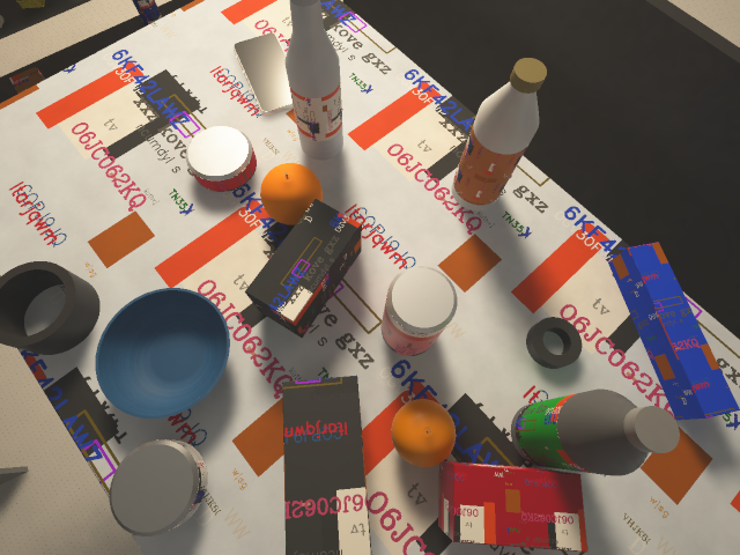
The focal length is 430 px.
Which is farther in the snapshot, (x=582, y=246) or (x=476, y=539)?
(x=582, y=246)

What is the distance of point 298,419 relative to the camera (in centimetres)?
40.9

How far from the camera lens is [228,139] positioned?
0.563 metres

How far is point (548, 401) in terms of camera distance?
0.419 meters

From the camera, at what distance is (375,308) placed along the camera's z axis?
0.524m

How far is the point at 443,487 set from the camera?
17.02 inches

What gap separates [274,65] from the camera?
645mm

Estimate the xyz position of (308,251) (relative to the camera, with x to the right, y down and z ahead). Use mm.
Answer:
(-67, -28, 466)

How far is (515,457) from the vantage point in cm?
46.9

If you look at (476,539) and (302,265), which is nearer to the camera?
(476,539)

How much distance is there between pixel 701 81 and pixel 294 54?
46.5 centimetres

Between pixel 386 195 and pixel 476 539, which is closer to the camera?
pixel 476 539

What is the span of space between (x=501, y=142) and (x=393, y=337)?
0.229 meters

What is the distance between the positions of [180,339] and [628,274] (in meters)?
0.533

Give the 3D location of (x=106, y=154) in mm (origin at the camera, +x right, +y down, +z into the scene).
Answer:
(-359, -168, 592)

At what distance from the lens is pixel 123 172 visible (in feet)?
1.910

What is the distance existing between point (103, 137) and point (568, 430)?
0.667 metres
